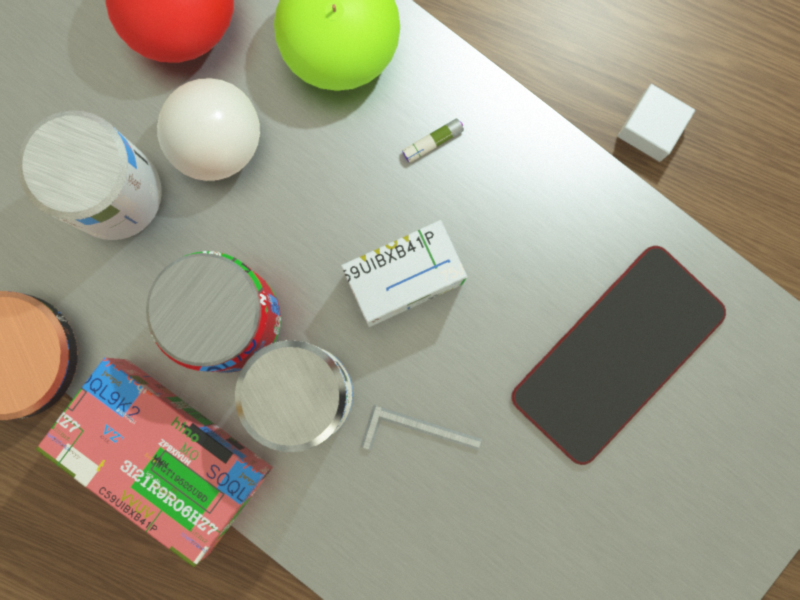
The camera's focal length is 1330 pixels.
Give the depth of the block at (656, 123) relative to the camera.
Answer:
~88.7 cm
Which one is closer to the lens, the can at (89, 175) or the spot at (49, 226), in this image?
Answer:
the can at (89, 175)
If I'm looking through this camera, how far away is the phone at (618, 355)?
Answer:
~90.1 cm
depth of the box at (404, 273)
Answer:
~84.8 cm
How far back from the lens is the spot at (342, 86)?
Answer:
~87.6 cm
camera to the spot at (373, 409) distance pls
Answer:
~90.1 cm
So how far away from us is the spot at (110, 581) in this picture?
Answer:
~90.2 cm
